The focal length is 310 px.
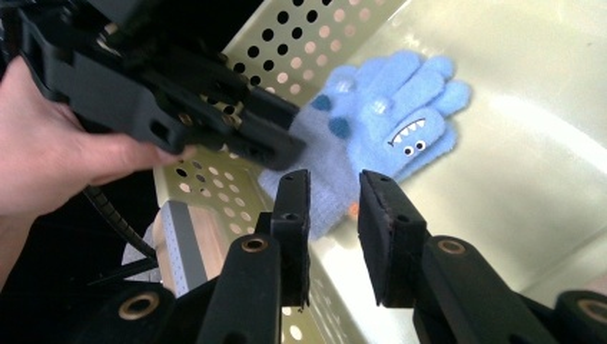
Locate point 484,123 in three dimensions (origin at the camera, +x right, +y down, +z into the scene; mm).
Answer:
(104, -27, 177)

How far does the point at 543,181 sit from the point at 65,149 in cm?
23.9

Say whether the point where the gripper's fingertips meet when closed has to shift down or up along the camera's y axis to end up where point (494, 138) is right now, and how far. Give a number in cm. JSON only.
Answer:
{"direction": "up", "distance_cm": 2.5}

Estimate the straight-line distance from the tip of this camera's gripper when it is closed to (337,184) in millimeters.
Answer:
76

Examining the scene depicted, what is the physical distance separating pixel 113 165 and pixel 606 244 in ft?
0.768

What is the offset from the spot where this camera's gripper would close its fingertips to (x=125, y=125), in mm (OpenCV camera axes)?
(-89, -28, 28)

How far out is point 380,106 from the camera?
19.6 cm

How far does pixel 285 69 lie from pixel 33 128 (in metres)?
0.157

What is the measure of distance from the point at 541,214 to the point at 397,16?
0.173 meters

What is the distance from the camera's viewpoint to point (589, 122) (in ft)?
0.487

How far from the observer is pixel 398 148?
18.2 centimetres

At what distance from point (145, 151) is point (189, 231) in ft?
0.171

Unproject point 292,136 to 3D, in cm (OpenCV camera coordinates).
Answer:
(-0.6, -2.0, 17.6)

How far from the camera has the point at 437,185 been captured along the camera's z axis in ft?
0.596

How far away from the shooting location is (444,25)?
0.213 metres

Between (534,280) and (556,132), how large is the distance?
7.4cm

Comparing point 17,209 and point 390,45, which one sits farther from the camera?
point 390,45

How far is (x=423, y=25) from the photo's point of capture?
223mm

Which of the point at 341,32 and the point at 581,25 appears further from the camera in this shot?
the point at 341,32

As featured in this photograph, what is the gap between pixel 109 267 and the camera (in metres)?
1.033

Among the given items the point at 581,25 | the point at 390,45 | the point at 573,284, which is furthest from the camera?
the point at 390,45

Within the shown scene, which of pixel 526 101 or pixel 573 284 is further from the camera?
pixel 526 101

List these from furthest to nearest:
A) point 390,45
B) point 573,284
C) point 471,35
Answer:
point 390,45, point 471,35, point 573,284

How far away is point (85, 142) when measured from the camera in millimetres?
158

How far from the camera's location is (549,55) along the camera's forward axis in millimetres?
168

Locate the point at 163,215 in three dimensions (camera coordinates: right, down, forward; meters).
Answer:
(-0.084, 0.026, 0.187)

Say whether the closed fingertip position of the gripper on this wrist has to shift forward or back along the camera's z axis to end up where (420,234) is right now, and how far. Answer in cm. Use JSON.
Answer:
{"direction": "back", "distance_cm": 4.5}
